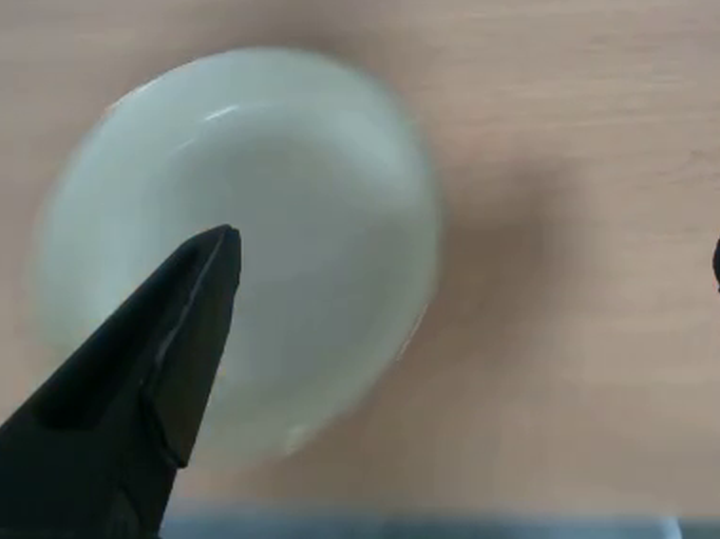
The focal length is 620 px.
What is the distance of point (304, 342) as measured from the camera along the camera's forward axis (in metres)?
0.196

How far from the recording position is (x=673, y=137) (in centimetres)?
19.0

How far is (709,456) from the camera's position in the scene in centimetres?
15.5

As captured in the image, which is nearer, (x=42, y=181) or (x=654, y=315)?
(x=654, y=315)

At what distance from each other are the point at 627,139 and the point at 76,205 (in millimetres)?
196

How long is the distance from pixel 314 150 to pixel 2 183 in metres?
0.124

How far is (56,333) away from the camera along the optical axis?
0.725ft

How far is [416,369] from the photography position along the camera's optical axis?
185 millimetres

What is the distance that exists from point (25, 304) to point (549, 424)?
0.181 meters

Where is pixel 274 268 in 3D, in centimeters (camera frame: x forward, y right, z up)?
(20.9, -2.7, 0.0)

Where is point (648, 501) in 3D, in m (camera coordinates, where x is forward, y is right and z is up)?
(0.156, 0.077, -0.062)

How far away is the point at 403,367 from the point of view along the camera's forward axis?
187 millimetres

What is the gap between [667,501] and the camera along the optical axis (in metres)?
0.154

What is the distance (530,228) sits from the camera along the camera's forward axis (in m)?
0.191

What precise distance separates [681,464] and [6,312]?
222 mm

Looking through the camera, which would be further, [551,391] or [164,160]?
[164,160]

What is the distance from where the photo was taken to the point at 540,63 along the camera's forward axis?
0.212 metres

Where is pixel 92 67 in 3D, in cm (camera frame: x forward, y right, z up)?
(26.5, -10.8, 8.3)

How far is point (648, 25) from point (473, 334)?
12.9 centimetres

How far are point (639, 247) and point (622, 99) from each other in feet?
0.180
